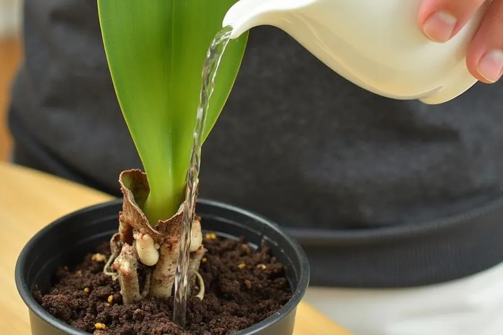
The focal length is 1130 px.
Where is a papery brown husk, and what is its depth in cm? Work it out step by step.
Location: (143, 226)
Edges: (138, 169), (148, 295)
Apparent size = √((148 - 138)² + (295 - 169)²) = 126 px
Physical size ≈ 5.0 cm
Distance from the camera = focal length × physical size / apparent size = 1130 × 5.0 / 126 = 44.8 cm
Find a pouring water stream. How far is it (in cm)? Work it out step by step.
Location: (194, 172)
Edges: (175, 323), (219, 30)
Apparent size = √((219 - 175)² + (323 - 30)²) = 296 px
Physical size ≈ 11.5 cm
Distance from the camera = focal length × physical size / apparent size = 1130 × 11.5 / 296 = 43.9 cm
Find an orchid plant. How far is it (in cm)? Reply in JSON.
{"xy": [165, 24], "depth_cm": 44.7}
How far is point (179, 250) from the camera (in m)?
0.441
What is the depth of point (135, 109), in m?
0.444
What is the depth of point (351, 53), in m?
0.407
